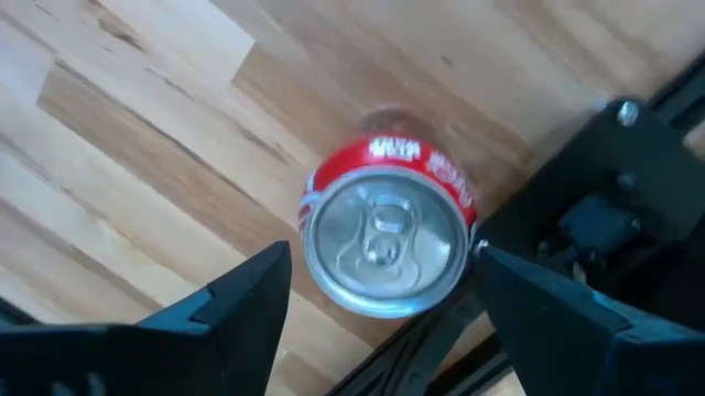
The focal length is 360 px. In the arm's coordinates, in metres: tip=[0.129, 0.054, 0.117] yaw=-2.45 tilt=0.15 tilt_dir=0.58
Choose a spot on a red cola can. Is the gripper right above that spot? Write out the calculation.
Red cola can: at (388, 213)
Going straight down, the gripper lands at: (395, 246)
Offset right in the picture ≈ -0.002 m
Offset up in the picture ≈ 0.011 m
Picture right, in the arm's axes = (cos(yaw), sin(yaw)) = (cos(-2.45), sin(-2.45)) = (-0.770, -0.638)
Picture up, in the arm's axes = (-sin(yaw), cos(yaw)) = (0.638, -0.770)
Move = offset right * picture right + offset up * picture up = -0.002 * (-0.770, -0.638) + 0.011 * (0.638, -0.770) = (0.009, -0.007) m
Target = tip + move = (0.129, 0.054) + (0.009, -0.007) = (0.138, 0.047) m
Distance to move = sqrt(0.009^2 + (-0.007)^2) = 0.011 m
Lined up (within 0.02 m)? 0.011 < 0.02, so yes
